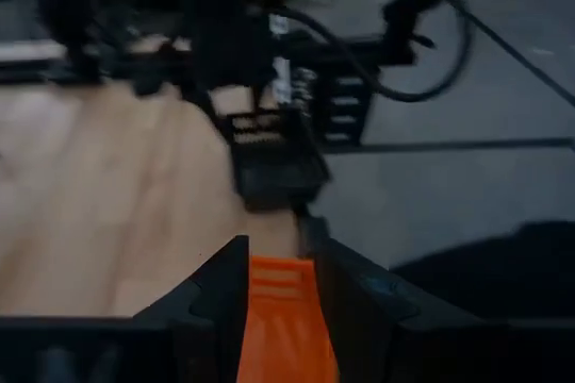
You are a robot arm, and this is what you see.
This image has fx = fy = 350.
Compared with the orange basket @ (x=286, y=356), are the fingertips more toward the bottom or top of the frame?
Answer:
Top
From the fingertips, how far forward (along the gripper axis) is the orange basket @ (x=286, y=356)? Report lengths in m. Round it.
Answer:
0.15 m
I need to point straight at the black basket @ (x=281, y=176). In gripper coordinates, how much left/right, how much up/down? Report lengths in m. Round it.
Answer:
Right 0.03 m and down 0.09 m
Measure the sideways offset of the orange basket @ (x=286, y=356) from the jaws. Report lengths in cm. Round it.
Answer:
Right 2 cm
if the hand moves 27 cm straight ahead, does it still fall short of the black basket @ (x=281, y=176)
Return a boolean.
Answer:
True
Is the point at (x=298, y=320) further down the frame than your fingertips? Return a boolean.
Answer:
True
